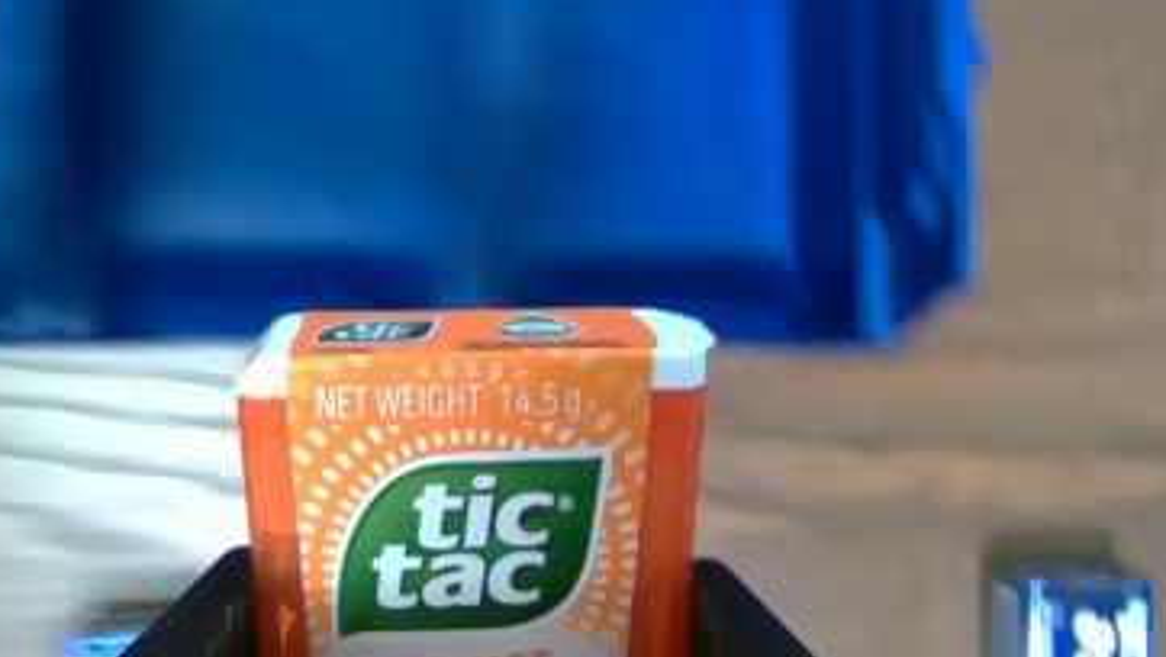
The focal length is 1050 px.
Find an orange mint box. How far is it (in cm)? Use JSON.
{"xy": [471, 442], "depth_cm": 8.3}
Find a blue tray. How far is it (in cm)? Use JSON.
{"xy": [574, 114], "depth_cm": 29.4}
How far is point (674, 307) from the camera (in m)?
0.278
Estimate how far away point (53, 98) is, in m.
0.236
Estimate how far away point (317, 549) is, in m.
0.084
